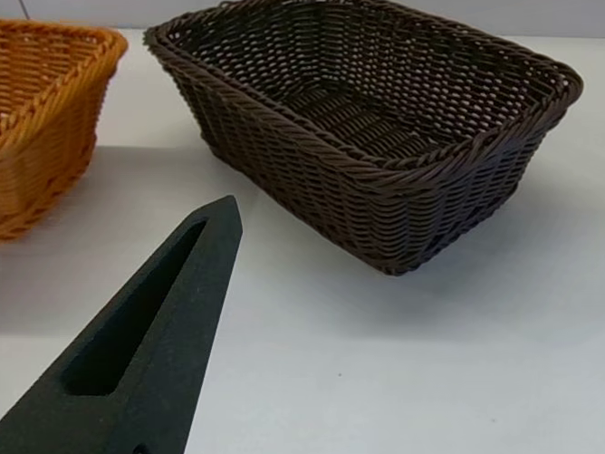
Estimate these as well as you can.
Can you tell if pixel (338, 313) is closer to the camera than pixel (97, 440)?
no
How far is pixel (19, 97) from where the picture was taken?
The z-distance from the camera to pixel (19, 97) is 52.4 centimeters.
Give the depth of pixel (19, 279) relative to the camera.
The distance between the lens and pixel (19, 279) is 40.5 centimeters.
Where along the depth axis is pixel (24, 420), counting from the camera?
The depth at pixel (24, 420) is 7.7 centimeters.
How far into the scene is pixel (287, 283), counting from the camera?
The z-distance from the camera to pixel (287, 283) is 36.9 centimeters.
how far away is pixel (106, 199) from the camera in this shot
The distance from the camera to pixel (106, 199) comes out to 47.1 centimeters.
Compute the norm of the vector from pixel (19, 279) to pixel (24, 420).
Taking depth into account, pixel (19, 279) and pixel (24, 420) are 35.7 centimeters apart.
What is the distance between pixel (106, 199) and pixel (97, 440), measured point to point?
Pixel (106, 199) and pixel (97, 440) are 41.8 centimeters apart.
